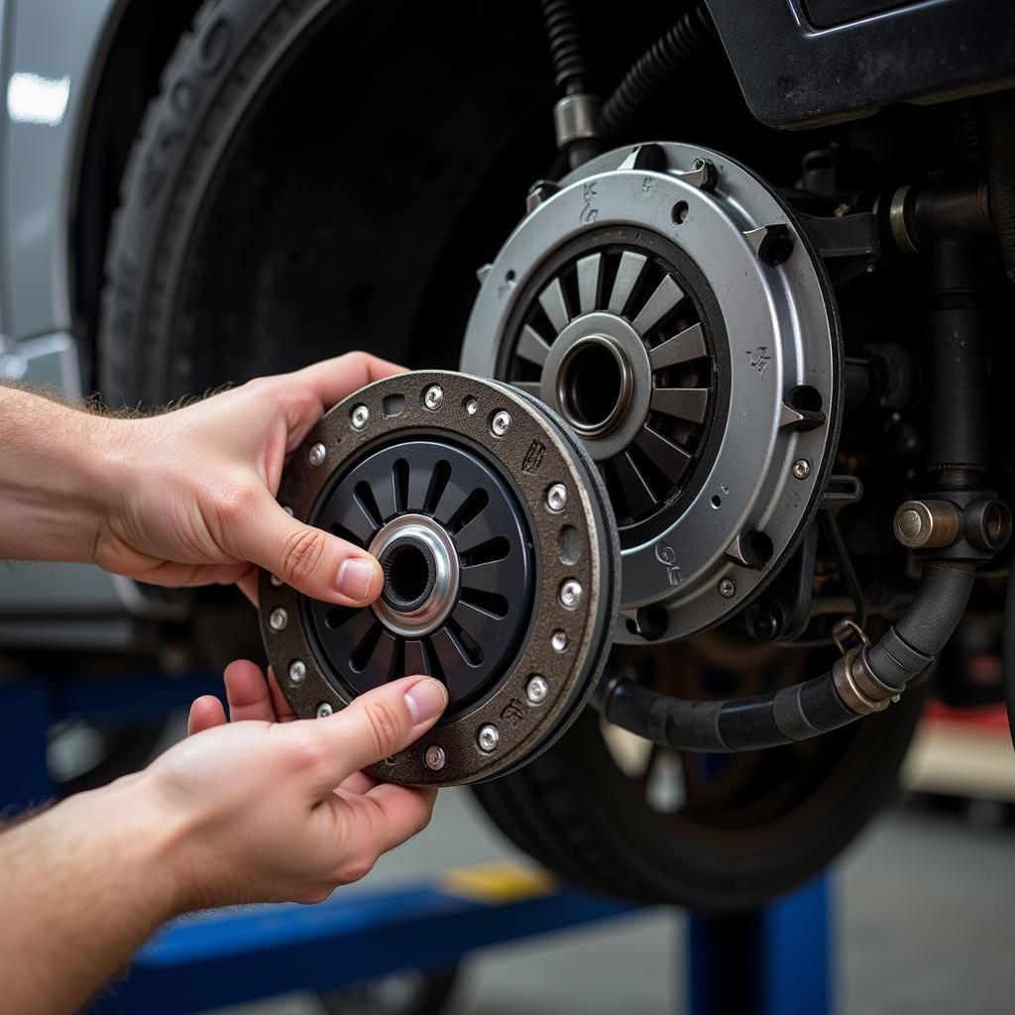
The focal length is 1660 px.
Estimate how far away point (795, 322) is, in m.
0.735
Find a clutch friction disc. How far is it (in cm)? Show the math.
Location: (452, 568)
Opposite edges: (424, 371), (482, 778)
Apparent size = √((482 − 424)² + (778 − 371)²) = 411 px
Physical size ≈ 18.5 cm
Depth = focal length × physical size ÷ apparent size = 1660 × 18.5 ÷ 411 = 74.7 cm
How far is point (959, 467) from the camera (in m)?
0.753
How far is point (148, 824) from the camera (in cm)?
68.2
